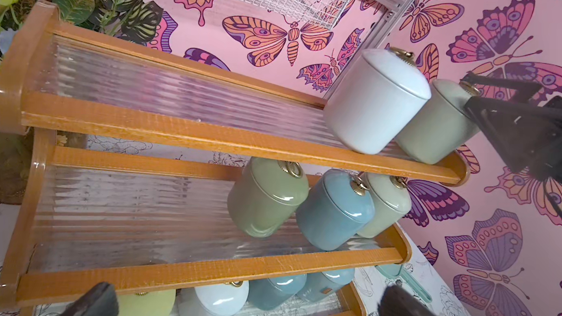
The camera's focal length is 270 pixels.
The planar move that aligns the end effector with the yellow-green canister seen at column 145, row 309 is 0.105 meters to the left and 0.174 meters down.
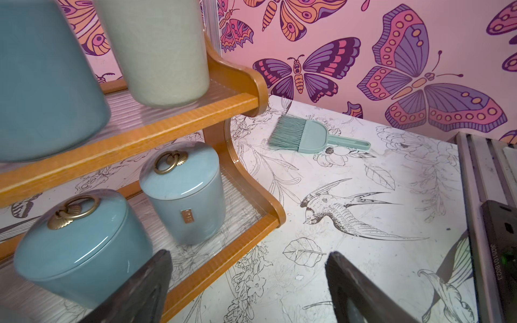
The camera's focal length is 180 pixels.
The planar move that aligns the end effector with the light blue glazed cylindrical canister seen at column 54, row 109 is 0.109 meters to the left and 0.065 meters up.
